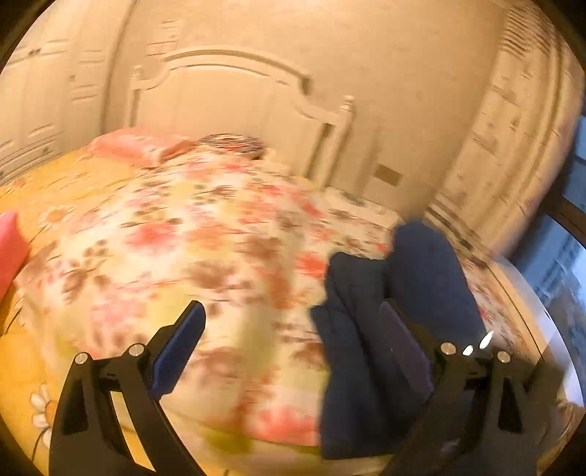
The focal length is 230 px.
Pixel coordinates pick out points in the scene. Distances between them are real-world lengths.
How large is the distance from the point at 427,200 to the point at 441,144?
38.8cm

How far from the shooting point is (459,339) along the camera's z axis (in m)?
0.144

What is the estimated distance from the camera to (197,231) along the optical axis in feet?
1.011

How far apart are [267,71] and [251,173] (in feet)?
2.958

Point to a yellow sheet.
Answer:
(22,366)

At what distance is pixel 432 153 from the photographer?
1.128 meters

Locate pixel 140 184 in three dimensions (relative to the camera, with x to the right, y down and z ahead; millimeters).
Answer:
(-290, -108, 352)

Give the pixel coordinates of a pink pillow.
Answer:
(136, 145)

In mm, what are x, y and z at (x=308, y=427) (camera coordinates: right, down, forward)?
(17, 196, 176)

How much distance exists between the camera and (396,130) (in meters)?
1.105

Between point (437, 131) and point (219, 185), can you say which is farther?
point (437, 131)

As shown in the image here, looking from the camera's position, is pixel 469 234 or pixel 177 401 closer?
pixel 177 401

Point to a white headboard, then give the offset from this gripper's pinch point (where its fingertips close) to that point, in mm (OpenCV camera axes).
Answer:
(234, 95), offset (-329, -871, 949)

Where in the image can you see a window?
(564,264)

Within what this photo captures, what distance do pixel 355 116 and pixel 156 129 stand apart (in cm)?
129.5

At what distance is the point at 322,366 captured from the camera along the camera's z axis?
247mm

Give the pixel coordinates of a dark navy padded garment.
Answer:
(388, 330)

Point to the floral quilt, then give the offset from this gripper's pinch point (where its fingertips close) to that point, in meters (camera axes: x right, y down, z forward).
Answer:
(205, 238), offset (-0.122, -0.038, 0.174)

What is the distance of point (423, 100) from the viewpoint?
971 millimetres

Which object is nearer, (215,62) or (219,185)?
(219,185)

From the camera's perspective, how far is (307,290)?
350mm

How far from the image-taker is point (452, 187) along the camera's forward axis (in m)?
0.942

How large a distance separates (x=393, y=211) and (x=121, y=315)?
1.471m
